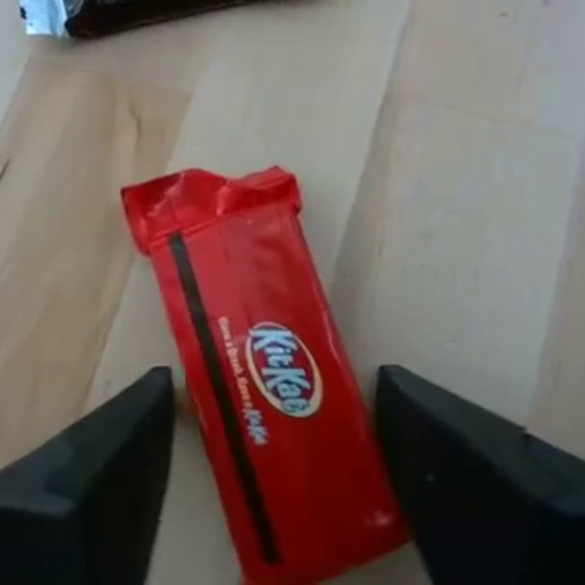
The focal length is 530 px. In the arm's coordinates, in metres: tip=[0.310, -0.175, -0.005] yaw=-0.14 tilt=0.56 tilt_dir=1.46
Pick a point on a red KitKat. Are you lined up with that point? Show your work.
Red KitKat: pixel (262, 382)
Where the gripper would land: (277, 389)
Error right in the picture: about -0.004 m
Error up in the picture: about 0.000 m
Picture right, in the arm's axes = (cos(yaw), sin(yaw)) = (cos(-0.14), sin(-0.14)) = (0.990, -0.140)
Picture up, in the arm's axes = (-sin(yaw), cos(yaw)) = (0.140, 0.990)
Move = error right * picture right + error up * picture up = -0.004 * (0.990, -0.140) + 0.000 * (0.140, 0.990) = (-0.004, 0.001) m
Target = tip + move = (0.310, -0.175) + (-0.004, 0.001) = (0.306, -0.174) m
Distance to move = sqrt((-0.004)^2 + 0.001^2) = 0.004 m
Lined up (within 0.02 m)? 0.004 < 0.02, so yes
